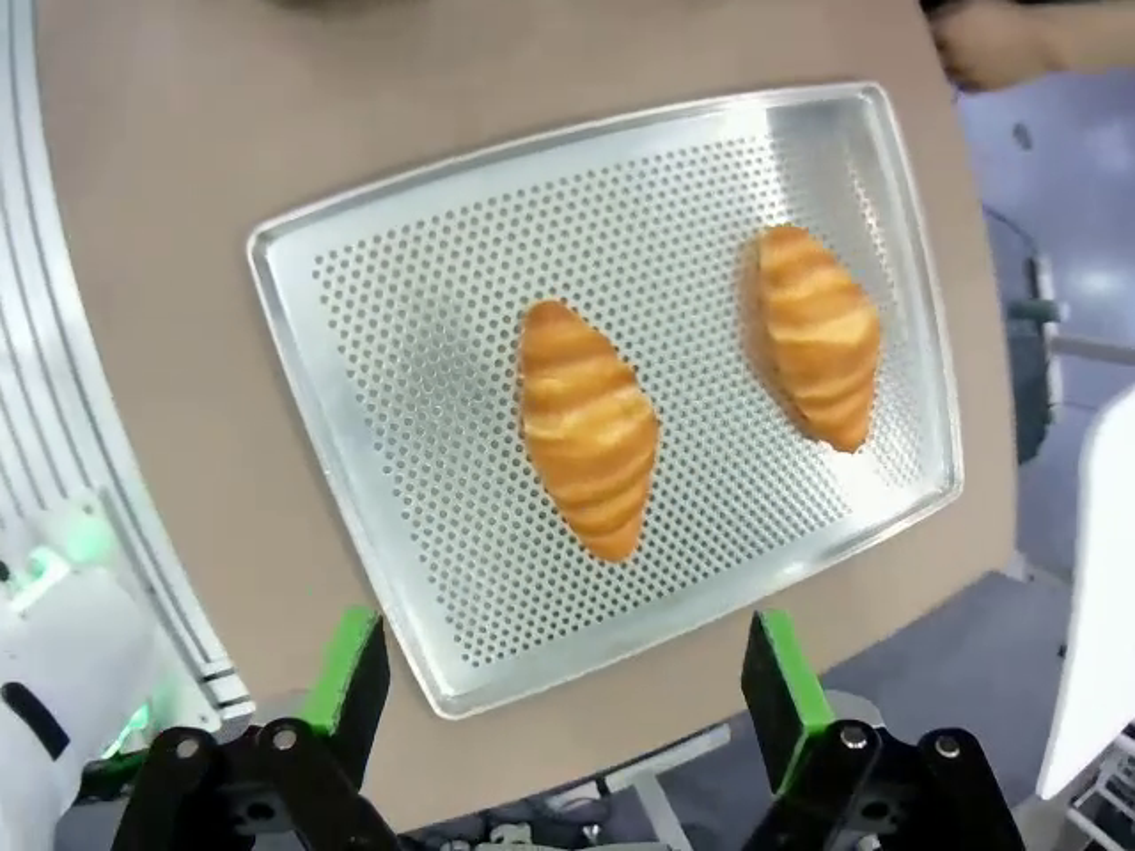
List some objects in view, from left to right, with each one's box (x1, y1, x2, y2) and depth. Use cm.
perforated metal tray: [248, 83, 961, 718]; 32.6 cm
golden croissant: [520, 301, 660, 560]; 31.3 cm
golden croissant: [752, 225, 881, 452]; 33.2 cm

